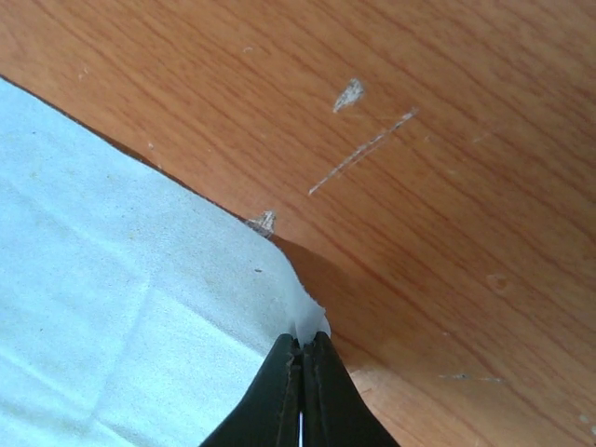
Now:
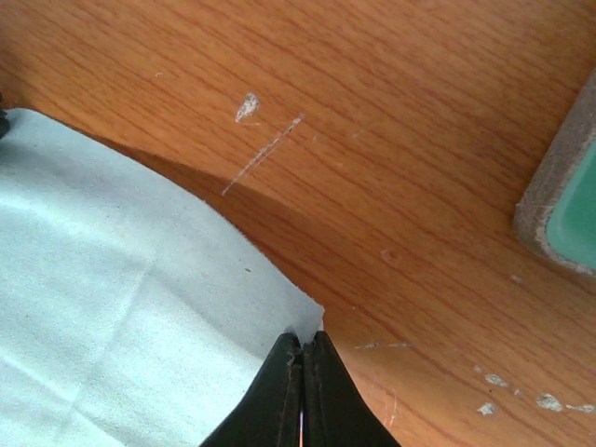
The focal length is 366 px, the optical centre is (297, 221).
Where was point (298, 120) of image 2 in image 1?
[409, 116]
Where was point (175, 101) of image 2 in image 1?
[264, 83]
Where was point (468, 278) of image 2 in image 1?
[591, 318]
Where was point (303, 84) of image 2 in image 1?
[420, 72]
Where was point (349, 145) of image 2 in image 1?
[468, 150]
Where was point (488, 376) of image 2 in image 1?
[594, 428]
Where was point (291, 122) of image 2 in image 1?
[399, 117]
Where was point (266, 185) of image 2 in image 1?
[361, 189]
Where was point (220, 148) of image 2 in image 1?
[311, 141]
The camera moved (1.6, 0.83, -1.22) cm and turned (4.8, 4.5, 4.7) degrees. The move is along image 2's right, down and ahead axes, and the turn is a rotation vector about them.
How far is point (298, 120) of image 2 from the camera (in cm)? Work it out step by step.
In image 1: (409, 116)
Lens distortion: small
With the camera's turn undone = (409, 116) rotated by (-4.8, -4.5, -4.7) degrees = (369, 143)
Shift in x = 369 - 298 = 71 px
Pixels from centre = 369 - 297 = 72 px
Depth = (focal length × move right - pixels from centre × move ahead) / shift = (366 × 1.6 - 72 × (-1.22)) / 71 = (585.6 - (-87.84)) / 71 = 673.44 / 71 = 9.5 cm
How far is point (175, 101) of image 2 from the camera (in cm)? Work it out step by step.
In image 1: (264, 83)
Lens distortion: small
With the camera's turn undone = (264, 83) rotated by (-4.8, -4.5, -4.7) degrees = (226, 120)
Shift in x = 226 - 175 = 51 px
Pixels from centre = 226 - 297 = -71 px
Depth = (focal length × move right - pixels from centre × move ahead) / shift = (366 × 1.6 - (-71) × (-1.22)) / 51 = (585.6 - 86.62) / 51 = 498.98 / 51 = 9.8 cm
